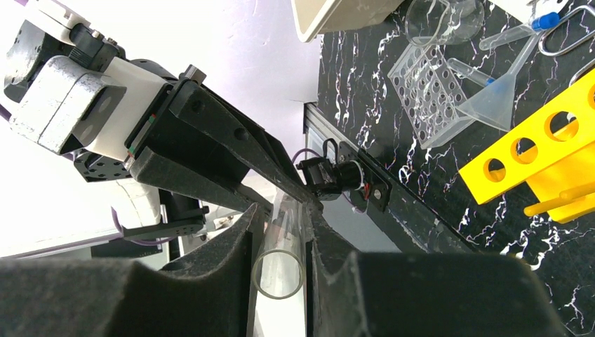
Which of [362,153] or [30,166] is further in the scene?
[30,166]

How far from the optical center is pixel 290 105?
0.867 meters

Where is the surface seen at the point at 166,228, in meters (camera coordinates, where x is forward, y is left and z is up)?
(0.466, 0.202, -0.087)

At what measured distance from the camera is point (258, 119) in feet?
2.806

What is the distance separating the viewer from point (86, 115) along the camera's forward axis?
151 millimetres

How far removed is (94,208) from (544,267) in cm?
99.0

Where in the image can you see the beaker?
(443, 17)

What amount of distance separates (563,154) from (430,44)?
0.846 ft

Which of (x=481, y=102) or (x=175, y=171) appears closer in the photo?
(x=175, y=171)

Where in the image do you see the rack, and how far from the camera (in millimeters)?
[548, 150], 225 millimeters

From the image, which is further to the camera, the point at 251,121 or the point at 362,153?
the point at 362,153

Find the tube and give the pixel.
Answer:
[286,214]

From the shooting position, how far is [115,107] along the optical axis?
173 millimetres

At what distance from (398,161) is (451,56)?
195 mm

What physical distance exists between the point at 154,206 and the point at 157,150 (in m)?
0.261

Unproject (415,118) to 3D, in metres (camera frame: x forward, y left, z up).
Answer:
(0.478, -0.186, 0.084)

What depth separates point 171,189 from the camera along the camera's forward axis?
195 millimetres

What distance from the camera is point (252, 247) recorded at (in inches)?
4.34

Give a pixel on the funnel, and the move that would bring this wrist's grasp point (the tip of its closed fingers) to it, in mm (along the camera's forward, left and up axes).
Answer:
[491, 105], offset (174, -215, 88)

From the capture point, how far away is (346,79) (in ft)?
2.155

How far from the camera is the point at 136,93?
17.8 cm

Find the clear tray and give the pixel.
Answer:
[429, 92]
